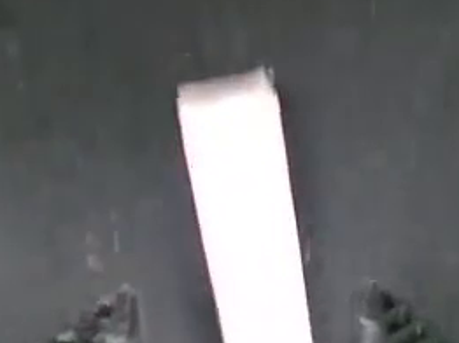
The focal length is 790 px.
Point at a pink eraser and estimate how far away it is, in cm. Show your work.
Pixel: (249, 244)
Edges: (206, 253), (299, 238)
Span in the image = sqrt((299 - 206)^2 + (253 - 238)^2) = 94 px
Actual span ≈ 1.8 cm
Distance from the camera = focal length * actual span / span in the image = 790 * 1.8 / 94 = 15.1 cm
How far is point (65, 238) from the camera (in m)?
0.152
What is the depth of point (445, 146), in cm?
15.1
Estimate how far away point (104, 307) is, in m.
0.124
